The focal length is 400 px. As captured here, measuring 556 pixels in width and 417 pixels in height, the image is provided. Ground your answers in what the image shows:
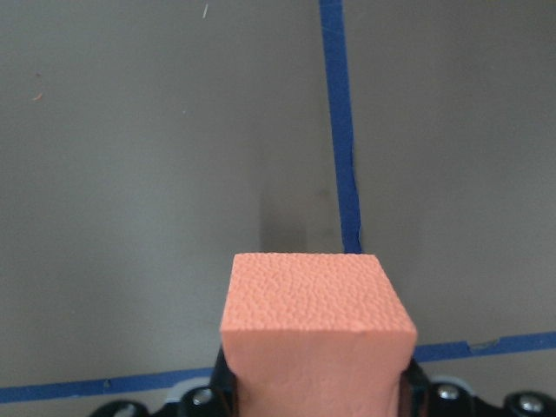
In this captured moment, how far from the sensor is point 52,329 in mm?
212

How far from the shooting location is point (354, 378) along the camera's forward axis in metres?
0.123

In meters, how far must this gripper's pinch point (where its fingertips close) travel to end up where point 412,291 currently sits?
0.071

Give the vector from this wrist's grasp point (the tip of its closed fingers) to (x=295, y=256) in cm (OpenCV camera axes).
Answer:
(-0.5, -3.8, 0.6)

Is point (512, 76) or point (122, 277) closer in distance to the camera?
point (512, 76)

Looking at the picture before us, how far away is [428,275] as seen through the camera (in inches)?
7.89

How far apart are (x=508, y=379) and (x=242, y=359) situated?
6.56 inches

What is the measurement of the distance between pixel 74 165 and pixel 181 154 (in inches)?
2.06

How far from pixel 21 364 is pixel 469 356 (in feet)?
0.785

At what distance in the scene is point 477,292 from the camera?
0.202 m

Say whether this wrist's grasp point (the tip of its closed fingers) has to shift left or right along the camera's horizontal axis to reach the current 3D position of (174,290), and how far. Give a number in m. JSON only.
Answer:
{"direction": "left", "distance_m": 0.066}

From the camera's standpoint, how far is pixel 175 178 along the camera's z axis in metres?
0.193

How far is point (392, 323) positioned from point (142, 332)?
14.1 cm

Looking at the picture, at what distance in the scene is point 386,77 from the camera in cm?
18.1

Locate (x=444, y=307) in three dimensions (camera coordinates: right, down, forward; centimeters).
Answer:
(8.4, 5.0, 20.4)

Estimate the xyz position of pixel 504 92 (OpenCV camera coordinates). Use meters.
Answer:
(0.102, -0.053, 0.181)

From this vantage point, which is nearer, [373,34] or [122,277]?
[373,34]

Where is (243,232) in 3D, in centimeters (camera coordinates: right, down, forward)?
(-1.7, 1.1, 19.8)

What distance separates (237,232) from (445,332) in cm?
11.8

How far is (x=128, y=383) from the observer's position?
0.218 metres

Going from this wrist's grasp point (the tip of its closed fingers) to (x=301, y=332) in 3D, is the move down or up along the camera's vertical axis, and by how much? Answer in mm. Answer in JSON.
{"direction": "up", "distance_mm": 22}

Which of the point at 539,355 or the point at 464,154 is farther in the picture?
the point at 539,355

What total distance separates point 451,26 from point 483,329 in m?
0.148

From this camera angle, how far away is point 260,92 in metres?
0.184

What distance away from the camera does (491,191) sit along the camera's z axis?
19.1cm
